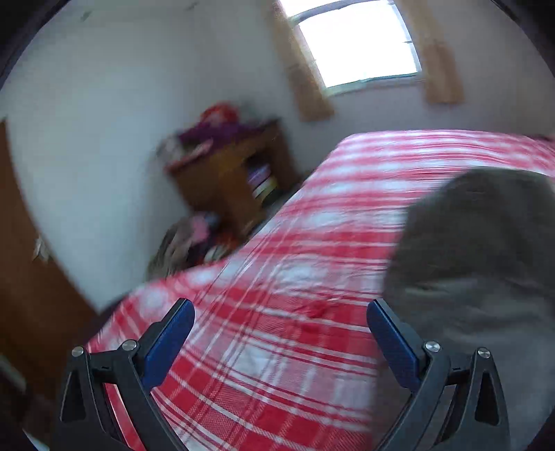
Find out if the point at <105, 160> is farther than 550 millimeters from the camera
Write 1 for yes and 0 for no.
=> 1
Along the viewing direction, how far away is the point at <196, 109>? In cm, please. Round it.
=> 173 centimeters
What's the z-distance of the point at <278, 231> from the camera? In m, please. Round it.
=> 0.53 meters
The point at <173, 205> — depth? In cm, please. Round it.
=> 166 centimeters
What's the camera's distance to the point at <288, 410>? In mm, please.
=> 185 millimeters
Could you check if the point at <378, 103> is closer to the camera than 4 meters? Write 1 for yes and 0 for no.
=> 1
